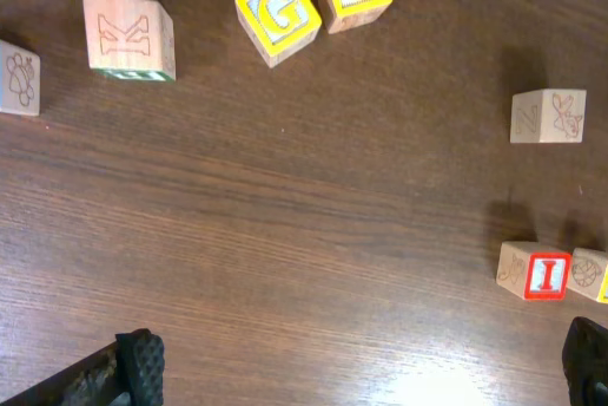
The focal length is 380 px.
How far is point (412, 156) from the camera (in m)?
0.24
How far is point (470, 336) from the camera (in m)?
0.27
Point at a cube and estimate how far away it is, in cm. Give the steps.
Position in the image: (546, 110)
Edge pixels: (548, 90), (548, 142)
Size in the image = 142 - 90 = 52 px
Physical size ≈ 2.9 cm
Depth = focal length × physical size / size in the image = 380 × 2.9 / 52 = 21.2 cm
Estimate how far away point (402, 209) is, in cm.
24.2
